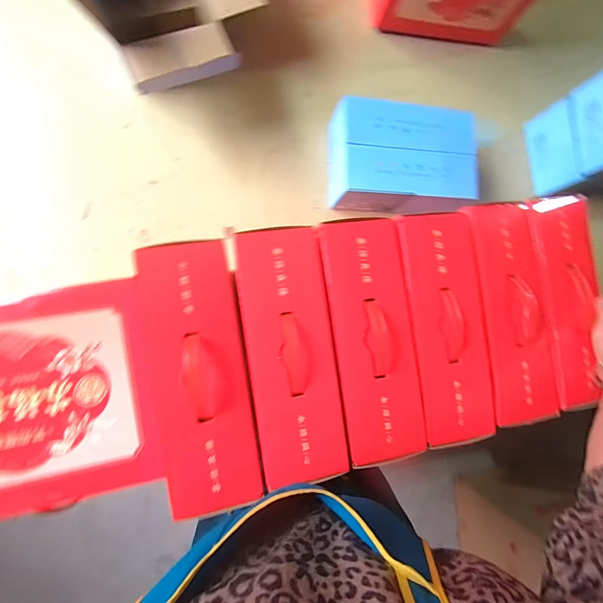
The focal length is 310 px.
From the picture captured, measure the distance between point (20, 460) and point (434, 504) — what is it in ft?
5.486

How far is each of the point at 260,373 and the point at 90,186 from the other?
1.774 feet

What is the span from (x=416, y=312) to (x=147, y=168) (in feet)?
2.004

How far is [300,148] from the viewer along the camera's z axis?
2.344ft

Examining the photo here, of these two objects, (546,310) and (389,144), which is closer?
(546,310)

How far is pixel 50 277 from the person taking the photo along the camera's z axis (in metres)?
0.609

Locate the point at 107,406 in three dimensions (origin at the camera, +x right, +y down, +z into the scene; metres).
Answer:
(-0.254, 0.138, 0.413)

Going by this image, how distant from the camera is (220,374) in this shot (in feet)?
1.319

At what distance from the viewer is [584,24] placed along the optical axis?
2.277ft

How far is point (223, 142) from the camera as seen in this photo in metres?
0.684

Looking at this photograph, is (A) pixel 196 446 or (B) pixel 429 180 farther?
(B) pixel 429 180

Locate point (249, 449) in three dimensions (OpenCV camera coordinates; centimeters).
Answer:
(-6.7, 19.0, 40.5)

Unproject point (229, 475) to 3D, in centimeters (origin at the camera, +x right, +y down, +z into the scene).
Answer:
(-9.1, 21.9, 39.6)

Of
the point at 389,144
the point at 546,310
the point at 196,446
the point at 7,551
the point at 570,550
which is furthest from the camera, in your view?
the point at 7,551

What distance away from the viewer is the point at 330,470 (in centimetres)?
41.6

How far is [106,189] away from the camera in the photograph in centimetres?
64.2

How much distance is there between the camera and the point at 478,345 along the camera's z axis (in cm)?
46.5

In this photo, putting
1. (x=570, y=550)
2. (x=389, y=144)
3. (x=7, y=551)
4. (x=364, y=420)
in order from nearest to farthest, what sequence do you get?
(x=570, y=550), (x=364, y=420), (x=389, y=144), (x=7, y=551)

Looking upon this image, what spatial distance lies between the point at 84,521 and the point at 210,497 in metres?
1.380

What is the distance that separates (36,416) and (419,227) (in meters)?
0.572

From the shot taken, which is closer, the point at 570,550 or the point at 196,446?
the point at 570,550

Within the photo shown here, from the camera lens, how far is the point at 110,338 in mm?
416

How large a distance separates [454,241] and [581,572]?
14.74 inches
